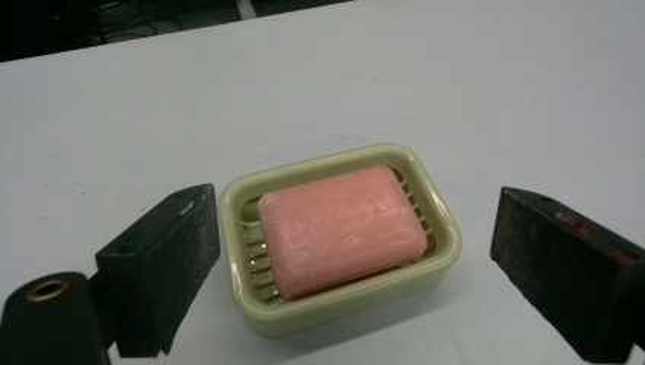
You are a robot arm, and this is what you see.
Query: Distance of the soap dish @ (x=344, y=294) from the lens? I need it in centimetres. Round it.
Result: 16 cm
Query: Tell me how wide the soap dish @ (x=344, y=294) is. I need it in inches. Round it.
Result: 5 in
